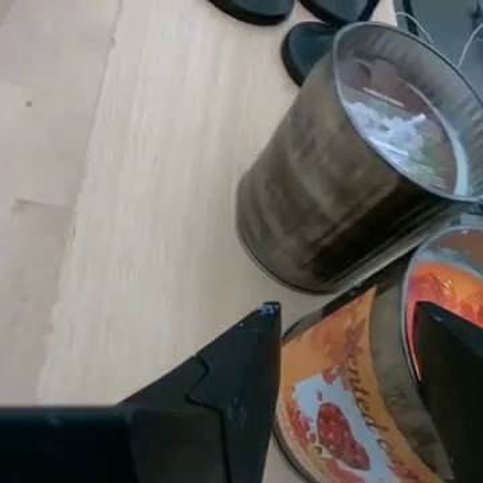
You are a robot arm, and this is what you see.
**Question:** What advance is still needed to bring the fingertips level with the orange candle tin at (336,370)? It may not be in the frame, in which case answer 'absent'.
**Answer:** about 1.0cm

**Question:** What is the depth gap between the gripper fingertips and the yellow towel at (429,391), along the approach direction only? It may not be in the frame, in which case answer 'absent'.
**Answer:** absent

